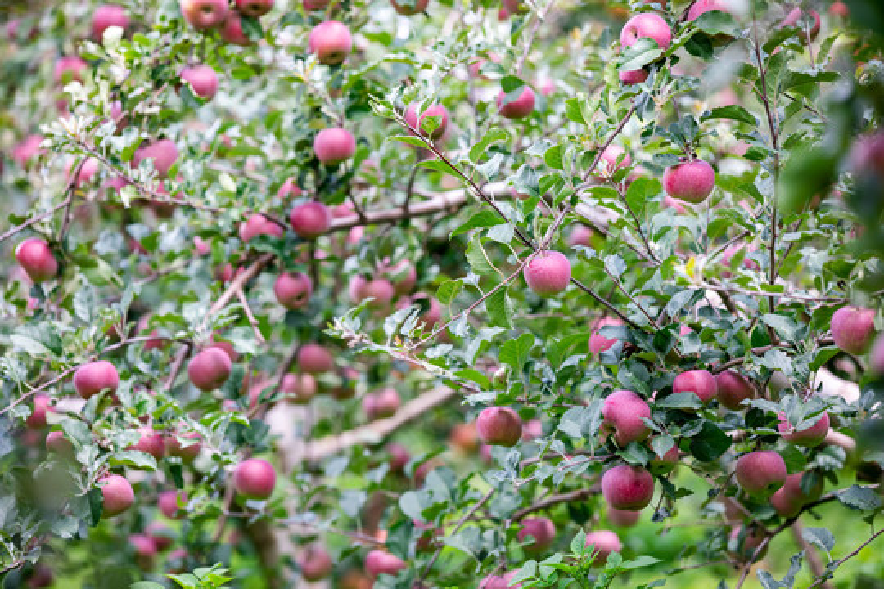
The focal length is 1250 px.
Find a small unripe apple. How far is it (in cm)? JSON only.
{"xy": [690, 180], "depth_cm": 171.6}
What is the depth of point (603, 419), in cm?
171.2
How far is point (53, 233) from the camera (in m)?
2.241
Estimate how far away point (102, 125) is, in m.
2.085
